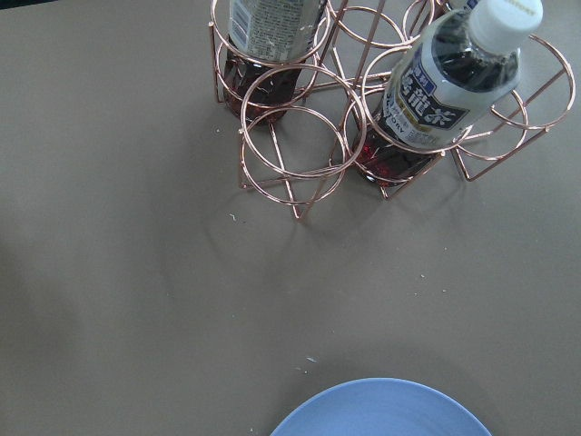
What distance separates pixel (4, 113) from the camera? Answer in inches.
14.9 inches.
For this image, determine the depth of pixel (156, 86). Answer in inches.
15.9 inches.
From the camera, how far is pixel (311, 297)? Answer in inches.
14.6 inches.
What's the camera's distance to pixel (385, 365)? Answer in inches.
14.3 inches.
